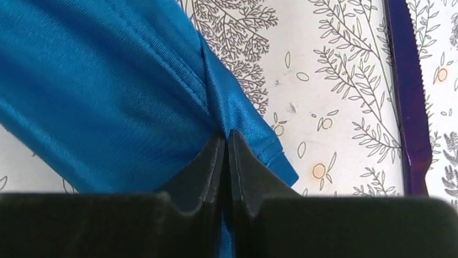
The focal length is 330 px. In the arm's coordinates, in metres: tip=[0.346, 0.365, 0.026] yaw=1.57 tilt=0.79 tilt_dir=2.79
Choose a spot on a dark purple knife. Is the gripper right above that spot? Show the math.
Dark purple knife: pixel (417, 151)
Going straight down, the gripper lands at: (220, 133)
Gap right in the picture ≈ 0.119 m
Gap up in the picture ≈ -0.019 m
Picture right, in the arm's axes = (cos(yaw), sin(yaw)) = (cos(1.57), sin(1.57)) = (0.001, 1.000)
Picture up, in the arm's axes = (-sin(yaw), cos(yaw)) = (-1.000, 0.001)
Move = gap right * picture right + gap up * picture up = 0.119 * (0.001, 1.000) + (-0.019) * (-1.000, 0.001) = (0.019, 0.119) m
Target = tip + move = (0.346, 0.365) + (0.019, 0.119) = (0.365, 0.484) m
Length of the move = sqrt(0.019^2 + 0.119^2) = 0.121 m
Lined up (within 0.02 m)? 0.121 >= 0.02, so no
